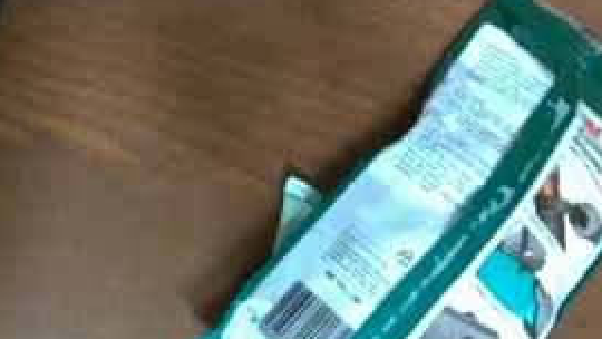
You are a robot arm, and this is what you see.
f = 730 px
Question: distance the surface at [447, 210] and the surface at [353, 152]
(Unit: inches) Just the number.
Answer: 2.6

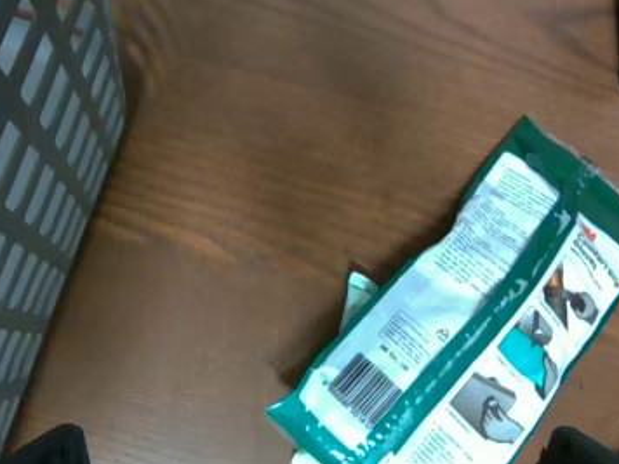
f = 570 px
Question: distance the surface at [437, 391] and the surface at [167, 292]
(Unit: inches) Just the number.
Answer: 7.4

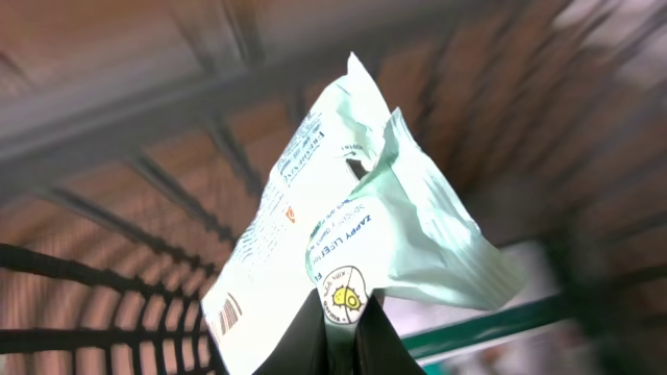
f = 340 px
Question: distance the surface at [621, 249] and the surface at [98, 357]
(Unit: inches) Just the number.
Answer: 15.2

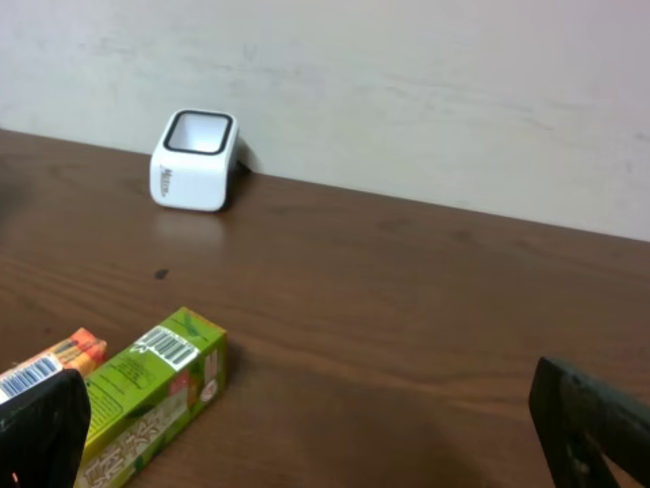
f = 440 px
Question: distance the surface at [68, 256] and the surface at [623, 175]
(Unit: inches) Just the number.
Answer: 24.5

